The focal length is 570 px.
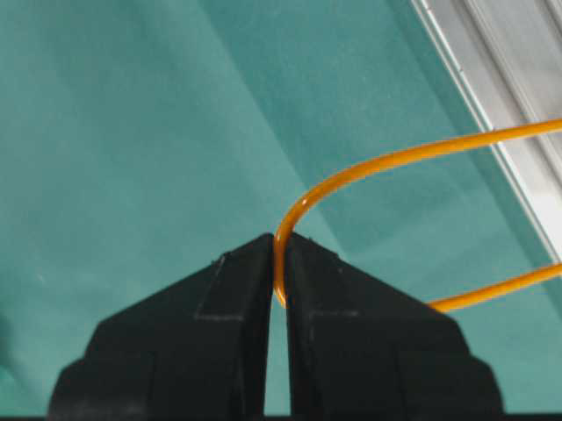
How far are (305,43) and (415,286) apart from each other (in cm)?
13.7

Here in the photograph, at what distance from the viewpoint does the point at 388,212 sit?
0.964 feet

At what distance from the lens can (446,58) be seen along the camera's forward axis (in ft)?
0.870

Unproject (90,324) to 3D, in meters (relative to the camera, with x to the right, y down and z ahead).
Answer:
(-0.113, 0.064, 0.344)

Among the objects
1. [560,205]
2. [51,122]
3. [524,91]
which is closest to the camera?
[524,91]

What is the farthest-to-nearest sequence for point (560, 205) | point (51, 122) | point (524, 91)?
1. point (51, 122)
2. point (560, 205)
3. point (524, 91)

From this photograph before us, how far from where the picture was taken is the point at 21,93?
30.2cm

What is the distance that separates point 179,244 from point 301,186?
0.253 ft

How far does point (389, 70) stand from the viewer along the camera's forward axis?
27.3 cm

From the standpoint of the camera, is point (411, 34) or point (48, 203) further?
point (48, 203)

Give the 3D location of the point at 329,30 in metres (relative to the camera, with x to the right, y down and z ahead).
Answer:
(0.025, -0.090, 0.271)

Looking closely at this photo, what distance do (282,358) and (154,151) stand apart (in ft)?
0.449

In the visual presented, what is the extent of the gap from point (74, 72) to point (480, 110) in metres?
0.204

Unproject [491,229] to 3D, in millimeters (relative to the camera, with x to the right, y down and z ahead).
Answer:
(108, 5, 287)

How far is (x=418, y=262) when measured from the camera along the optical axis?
29.9 centimetres

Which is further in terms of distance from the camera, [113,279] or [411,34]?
[113,279]

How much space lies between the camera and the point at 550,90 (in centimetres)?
23.9

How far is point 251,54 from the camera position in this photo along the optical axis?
28.0cm

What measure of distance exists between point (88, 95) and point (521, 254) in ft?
0.778

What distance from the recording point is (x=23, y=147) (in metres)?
0.314

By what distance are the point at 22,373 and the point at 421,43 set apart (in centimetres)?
31.0

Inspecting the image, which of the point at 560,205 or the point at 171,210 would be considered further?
the point at 171,210

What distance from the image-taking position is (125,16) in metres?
0.282
